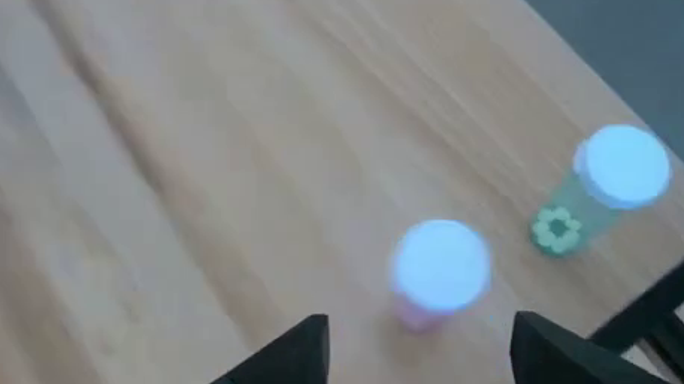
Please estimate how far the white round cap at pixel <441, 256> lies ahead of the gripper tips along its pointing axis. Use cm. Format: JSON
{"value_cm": 3.3}
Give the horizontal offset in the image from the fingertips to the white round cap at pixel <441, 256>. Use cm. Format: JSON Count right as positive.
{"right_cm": 0.7}
